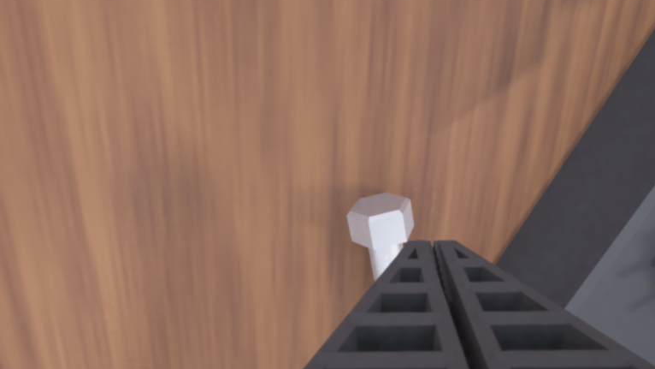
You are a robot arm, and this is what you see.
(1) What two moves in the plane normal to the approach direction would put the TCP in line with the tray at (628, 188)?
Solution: right 6.3 centimetres, up 0.7 centimetres
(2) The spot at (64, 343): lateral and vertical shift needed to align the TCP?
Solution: left 11.8 centimetres, down 4.6 centimetres
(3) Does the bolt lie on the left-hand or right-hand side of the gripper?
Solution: left
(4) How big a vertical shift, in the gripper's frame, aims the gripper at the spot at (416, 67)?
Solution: up 3.8 centimetres
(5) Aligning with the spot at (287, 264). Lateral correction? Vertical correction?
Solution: left 4.4 centimetres, down 2.6 centimetres
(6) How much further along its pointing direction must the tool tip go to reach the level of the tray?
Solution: 2.8 centimetres
